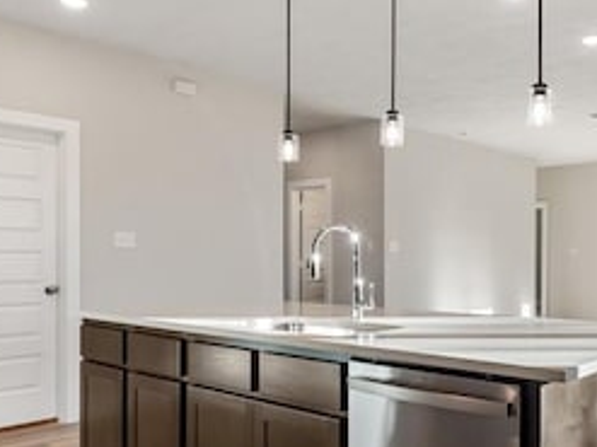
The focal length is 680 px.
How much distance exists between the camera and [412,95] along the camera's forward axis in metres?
6.19

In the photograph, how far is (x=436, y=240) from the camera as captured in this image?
7923 mm

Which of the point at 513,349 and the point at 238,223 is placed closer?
the point at 513,349

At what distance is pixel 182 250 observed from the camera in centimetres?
540

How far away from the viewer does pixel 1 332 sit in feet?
15.2

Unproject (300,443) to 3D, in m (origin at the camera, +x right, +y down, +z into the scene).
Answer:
(0.02, 0.73, 2.21)

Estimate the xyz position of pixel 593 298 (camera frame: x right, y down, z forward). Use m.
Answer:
(4.61, 1.17, 9.94)

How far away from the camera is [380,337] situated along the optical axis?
2162mm

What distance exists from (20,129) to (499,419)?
401cm

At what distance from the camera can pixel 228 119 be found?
573 cm

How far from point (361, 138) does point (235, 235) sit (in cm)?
231

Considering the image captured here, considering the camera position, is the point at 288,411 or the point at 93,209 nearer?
the point at 288,411

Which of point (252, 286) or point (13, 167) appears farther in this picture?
point (252, 286)

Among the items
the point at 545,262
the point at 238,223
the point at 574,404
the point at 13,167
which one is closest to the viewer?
the point at 574,404

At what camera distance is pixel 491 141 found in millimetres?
8450

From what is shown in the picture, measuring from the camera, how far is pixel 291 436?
2.25 m

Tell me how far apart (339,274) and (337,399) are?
547cm

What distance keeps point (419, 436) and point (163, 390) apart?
4.54 feet

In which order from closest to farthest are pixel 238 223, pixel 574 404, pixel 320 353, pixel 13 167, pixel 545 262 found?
pixel 574 404, pixel 320 353, pixel 13 167, pixel 238 223, pixel 545 262

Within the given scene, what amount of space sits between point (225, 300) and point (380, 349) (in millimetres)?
3795

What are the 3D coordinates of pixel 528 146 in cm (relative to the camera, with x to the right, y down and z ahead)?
(310, -103, 876)

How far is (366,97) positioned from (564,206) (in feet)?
18.3

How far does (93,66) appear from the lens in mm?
5028
